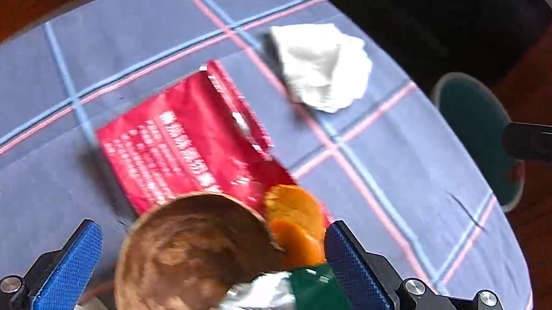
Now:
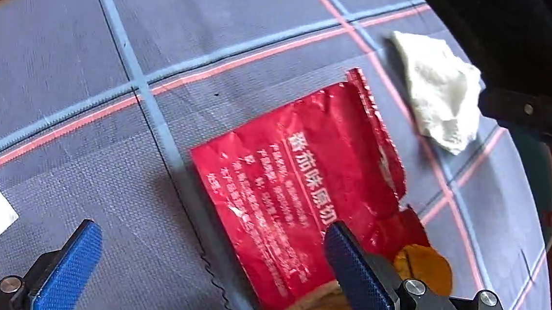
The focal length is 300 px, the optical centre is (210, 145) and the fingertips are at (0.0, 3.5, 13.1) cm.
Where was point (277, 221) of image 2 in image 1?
[156, 172]
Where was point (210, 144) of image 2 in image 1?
[108, 126]
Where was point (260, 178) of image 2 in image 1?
[141, 143]
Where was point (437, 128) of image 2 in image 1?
[312, 94]
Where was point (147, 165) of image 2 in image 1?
[77, 148]
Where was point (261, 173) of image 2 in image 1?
[141, 141]
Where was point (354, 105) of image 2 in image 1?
[209, 86]
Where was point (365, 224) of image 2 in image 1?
[231, 171]
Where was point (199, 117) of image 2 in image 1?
[108, 113]
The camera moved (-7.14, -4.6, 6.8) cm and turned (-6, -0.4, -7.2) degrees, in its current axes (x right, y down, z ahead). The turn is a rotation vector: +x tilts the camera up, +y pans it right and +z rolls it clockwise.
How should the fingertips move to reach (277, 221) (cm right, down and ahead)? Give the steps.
Same point in image 1: (156, 172)
Lens distortion: small
Corrected for the turn = (156, 172) rotated by (6, 0.4, 7.2) degrees = (157, 134)
Parallax in x = 157 − 277 = -120 px
Pixels from centre = 157 − 210 = -53 px
Depth = (focal length × move right − pixels from centre × move ahead) / parallax = (300 × (-7.14) − (-53) × 6.8) / (-120) = (-2142 − (-360.4)) / (-120) = -1781.6 / (-120) = 14.8 cm
Right of the camera ≈ 3.4 cm
Down from the camera ≈ 3.9 cm
Offset = (right, down, depth) − fingertips = (3.4, 3.9, 14.8) − (0.0, 3.5, 13.1) = (3.4, 0.4, 1.7) cm
If I closed now, would that point be between the fingertips? no
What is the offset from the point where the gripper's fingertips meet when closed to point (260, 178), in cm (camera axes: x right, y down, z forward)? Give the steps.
Same point in image 1: (141, 143)
Lens distortion: small
Corrected for the turn = (141, 143) rotated by (6, 0.4, 7.2) degrees = (145, 103)
Parallax in x = 145 − 260 = -115 px
Pixels from centre = 145 − 210 = -65 px
Depth = (focal length × move right − pixels from centre × move ahead) / parallax = (300 × (-7.14) − (-65) × 6.8) / (-115) = (-2142 − (-442)) / (-115) = -1700 / (-115) = 14.8 cm
Right of the camera = (x − centre x) × depth / focal length = (260 − 210) × 14.8 / 300 = 2.5 cm
Down from the camera = (y − centre y) × depth / focal length = (178 − 145) × 14.8 / 300 = 1.6 cm
Offset = (right, down, depth) − fingertips = (2.5, 1.6, 14.8) − (0.0, 3.5, 13.1) = (2.5, -1.9, 1.7) cm
If I closed now, would that point be between the fingertips? no
